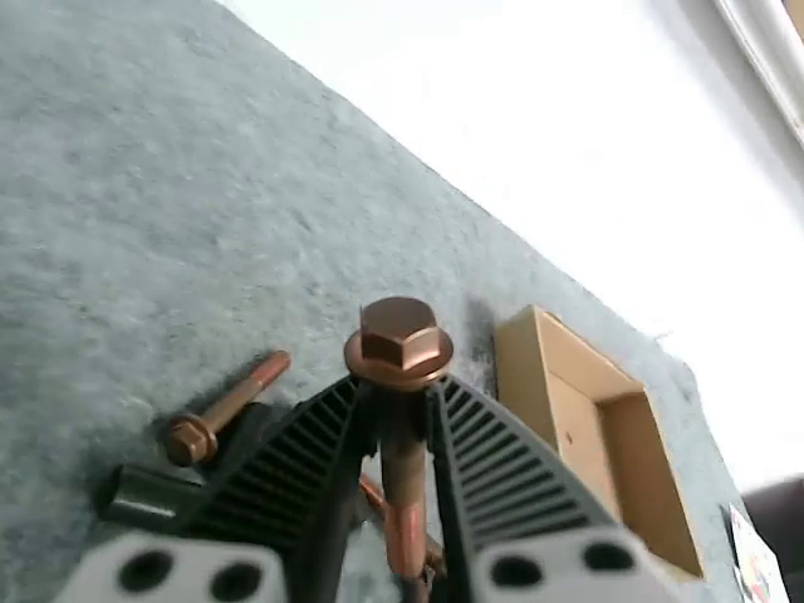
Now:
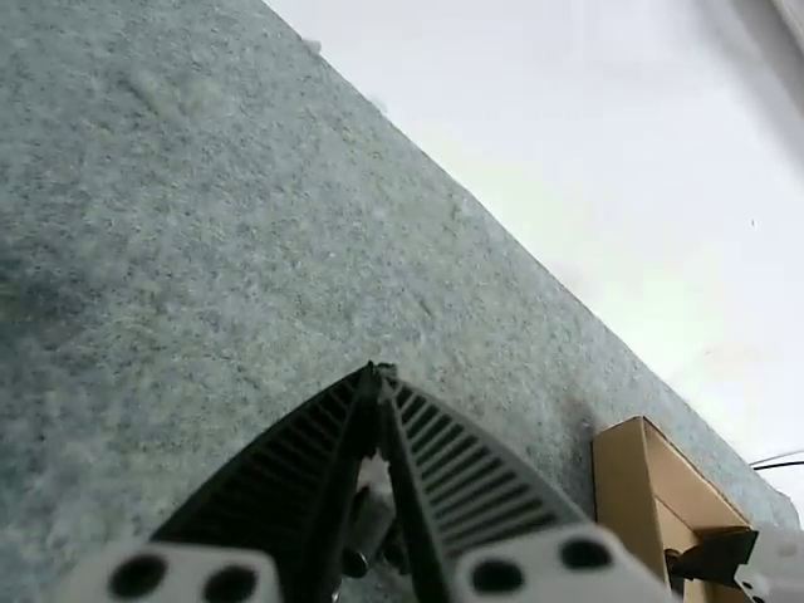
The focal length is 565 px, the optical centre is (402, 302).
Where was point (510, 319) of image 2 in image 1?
[401, 227]
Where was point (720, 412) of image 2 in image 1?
[619, 294]
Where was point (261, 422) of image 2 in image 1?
[117, 361]
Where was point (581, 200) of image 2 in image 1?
[464, 97]
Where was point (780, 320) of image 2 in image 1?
[665, 200]
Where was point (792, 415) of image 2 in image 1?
[684, 288]
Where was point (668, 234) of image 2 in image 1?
[553, 124]
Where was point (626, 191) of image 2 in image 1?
[507, 83]
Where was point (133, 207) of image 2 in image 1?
out of view
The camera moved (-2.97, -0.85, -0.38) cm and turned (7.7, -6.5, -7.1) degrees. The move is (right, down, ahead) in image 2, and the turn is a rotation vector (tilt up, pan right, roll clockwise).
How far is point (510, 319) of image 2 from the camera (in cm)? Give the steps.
Match in image 1: (401, 227)
Lens distortion: small
Without the rotation = (401, 227) rotated by (-7.7, 6.5, 7.1) degrees = (470, 307)
Disparity in x = 470 - 510 = -40 px
Pixels from centre = 470 - 402 = 68 px
Depth = (focal length * move right - pixels from centre * move ahead) / disparity = (565 * (-2.97) - 68 * (-0.38)) / (-40) = (-1678.05 - (-25.84)) / (-40) = -1652.21 / (-40) = 41.3 cm
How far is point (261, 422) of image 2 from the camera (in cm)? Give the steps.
Match in image 1: (117, 361)
Lens distortion: small
Without the rotation = (117, 361) rotated by (-7.7, 6.5, 7.1) degrees = (179, 403)
Disparity in x = 179 - 261 = -82 px
Pixels from centre = 179 - 402 = -223 px
Depth = (focal length * move right - pixels from centre * move ahead) / disparity = (565 * (-2.97) - (-223) * (-0.38)) / (-82) = (-1678.05 - 84.74) / (-82) = -1762.79 / (-82) = 21.5 cm
